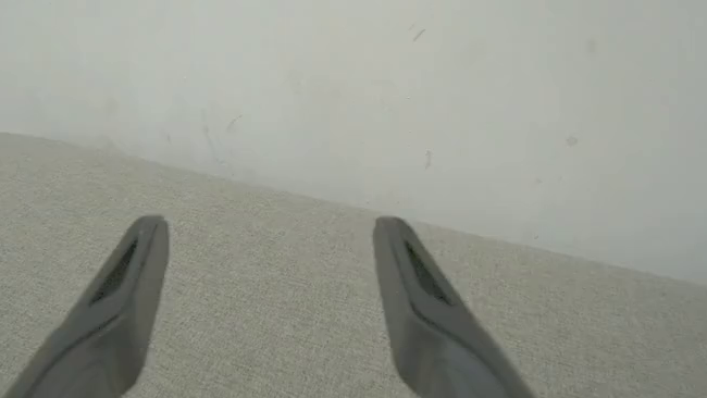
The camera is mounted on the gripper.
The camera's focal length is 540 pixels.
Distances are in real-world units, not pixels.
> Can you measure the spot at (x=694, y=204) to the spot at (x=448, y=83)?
24.4 cm
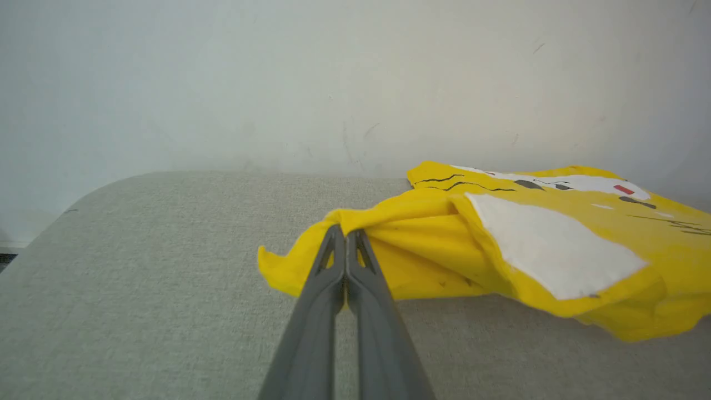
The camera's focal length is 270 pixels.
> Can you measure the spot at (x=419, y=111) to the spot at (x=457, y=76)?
6.4 cm
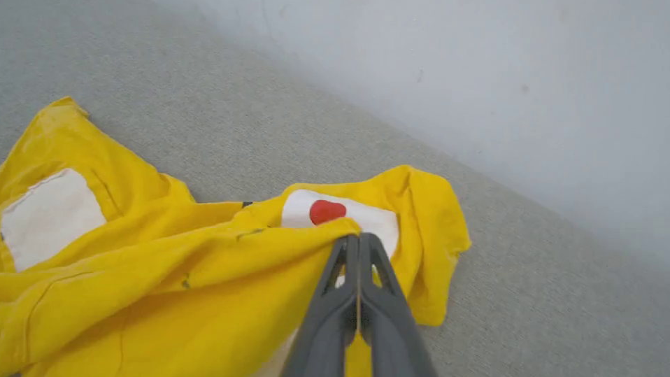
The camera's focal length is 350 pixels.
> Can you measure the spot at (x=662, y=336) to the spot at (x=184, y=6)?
76.7 cm
